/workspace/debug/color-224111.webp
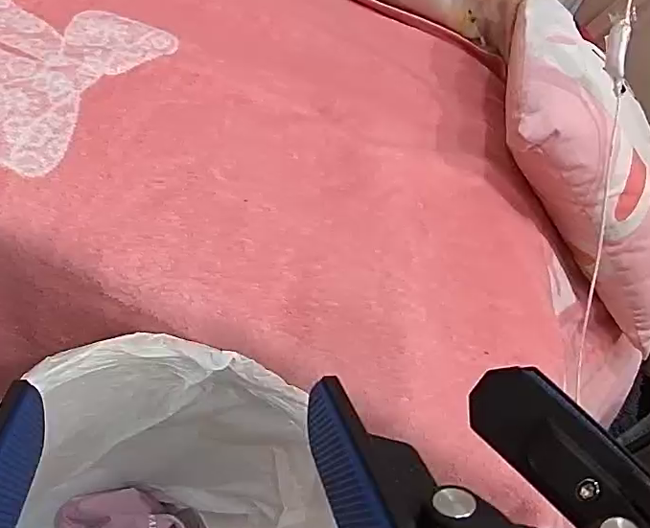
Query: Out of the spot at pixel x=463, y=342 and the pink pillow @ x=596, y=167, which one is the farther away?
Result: the pink pillow @ x=596, y=167
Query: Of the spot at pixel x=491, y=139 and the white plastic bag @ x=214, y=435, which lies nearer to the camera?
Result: the white plastic bag @ x=214, y=435
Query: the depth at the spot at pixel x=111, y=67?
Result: 476 millimetres
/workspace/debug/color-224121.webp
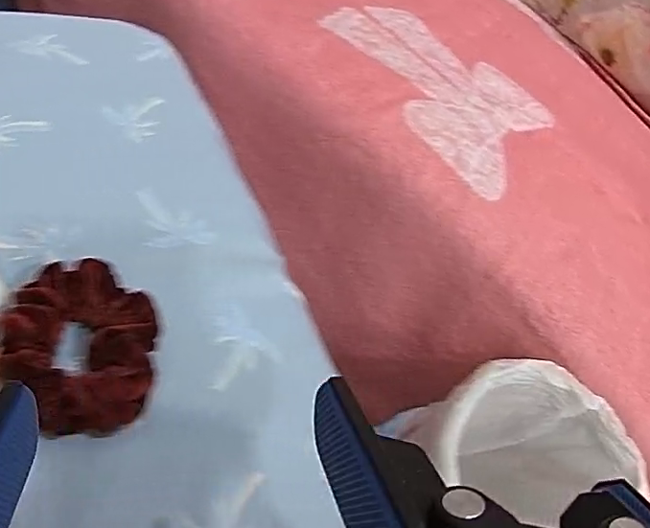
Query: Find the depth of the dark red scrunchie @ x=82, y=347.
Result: 256 millimetres
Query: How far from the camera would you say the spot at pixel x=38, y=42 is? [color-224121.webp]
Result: 365 millimetres
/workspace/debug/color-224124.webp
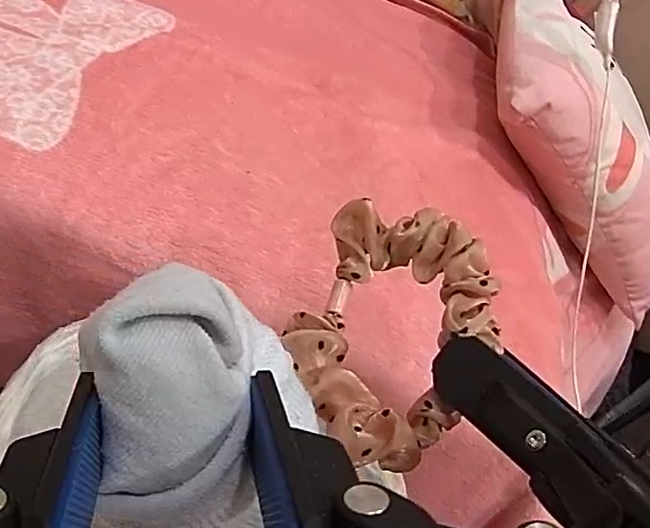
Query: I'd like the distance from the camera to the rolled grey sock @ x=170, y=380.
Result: 99 millimetres
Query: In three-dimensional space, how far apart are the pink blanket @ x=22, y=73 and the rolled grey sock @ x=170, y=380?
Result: 397 millimetres
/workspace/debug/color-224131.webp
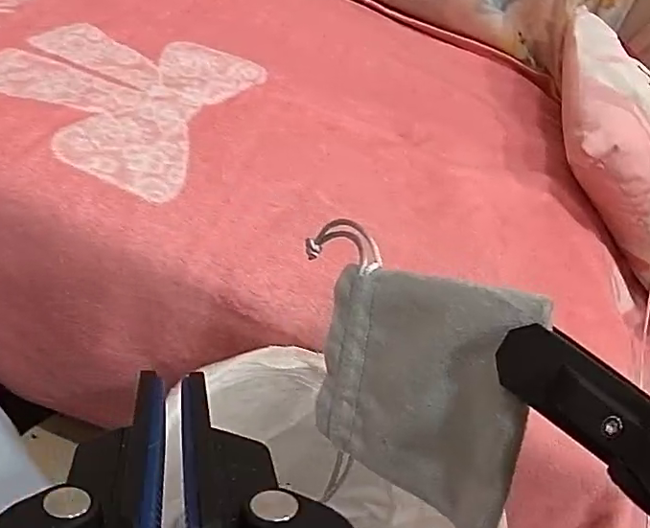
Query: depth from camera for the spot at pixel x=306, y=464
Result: 466 millimetres
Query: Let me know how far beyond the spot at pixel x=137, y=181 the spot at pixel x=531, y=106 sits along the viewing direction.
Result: 425 millimetres
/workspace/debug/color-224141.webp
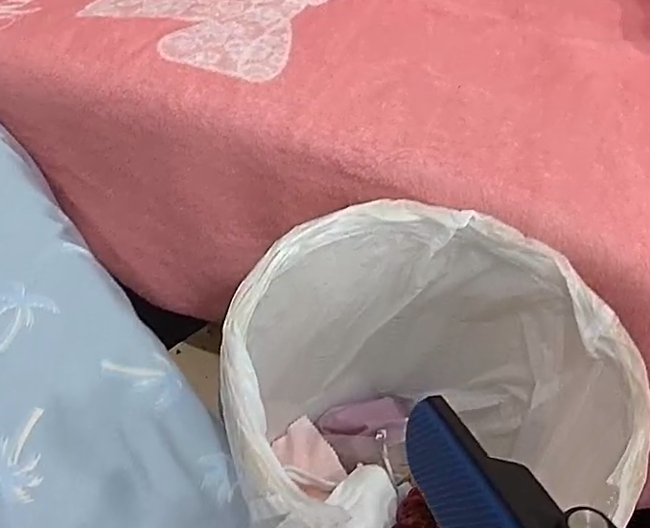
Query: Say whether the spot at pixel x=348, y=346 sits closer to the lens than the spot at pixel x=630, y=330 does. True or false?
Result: false
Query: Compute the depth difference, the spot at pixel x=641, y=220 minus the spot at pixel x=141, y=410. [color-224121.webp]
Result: 356 millimetres
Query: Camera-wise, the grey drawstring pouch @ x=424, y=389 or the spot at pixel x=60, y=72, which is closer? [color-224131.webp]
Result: the grey drawstring pouch @ x=424, y=389
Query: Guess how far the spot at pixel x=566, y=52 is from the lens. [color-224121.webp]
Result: 850 millimetres
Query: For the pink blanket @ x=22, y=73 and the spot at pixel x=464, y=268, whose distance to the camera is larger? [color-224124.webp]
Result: the pink blanket @ x=22, y=73
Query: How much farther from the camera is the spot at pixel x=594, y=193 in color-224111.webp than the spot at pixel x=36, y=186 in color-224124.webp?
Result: 248 millimetres
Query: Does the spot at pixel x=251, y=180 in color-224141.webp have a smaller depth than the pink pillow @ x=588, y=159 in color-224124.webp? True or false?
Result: true
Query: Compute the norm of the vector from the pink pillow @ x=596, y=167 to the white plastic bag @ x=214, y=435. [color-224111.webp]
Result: 461 millimetres
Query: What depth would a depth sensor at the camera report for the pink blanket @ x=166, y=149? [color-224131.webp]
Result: 449 millimetres
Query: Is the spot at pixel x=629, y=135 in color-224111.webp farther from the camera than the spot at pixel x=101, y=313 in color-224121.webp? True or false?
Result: true
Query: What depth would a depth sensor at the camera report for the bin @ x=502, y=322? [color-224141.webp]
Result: 412 millimetres
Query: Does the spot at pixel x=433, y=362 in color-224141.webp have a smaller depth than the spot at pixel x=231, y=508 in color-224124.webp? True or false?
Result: false
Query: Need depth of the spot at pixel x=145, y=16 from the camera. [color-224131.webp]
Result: 602 millimetres
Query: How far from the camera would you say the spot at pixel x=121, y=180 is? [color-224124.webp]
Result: 379 millimetres
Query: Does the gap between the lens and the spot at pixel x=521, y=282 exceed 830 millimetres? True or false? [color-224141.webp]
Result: false
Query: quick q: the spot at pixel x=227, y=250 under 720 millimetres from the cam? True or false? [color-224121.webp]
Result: true
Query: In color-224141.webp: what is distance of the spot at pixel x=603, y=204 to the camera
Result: 377 millimetres
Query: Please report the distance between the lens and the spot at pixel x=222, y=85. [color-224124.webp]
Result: 507 millimetres
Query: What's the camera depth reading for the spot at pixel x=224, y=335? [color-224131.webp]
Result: 405 millimetres
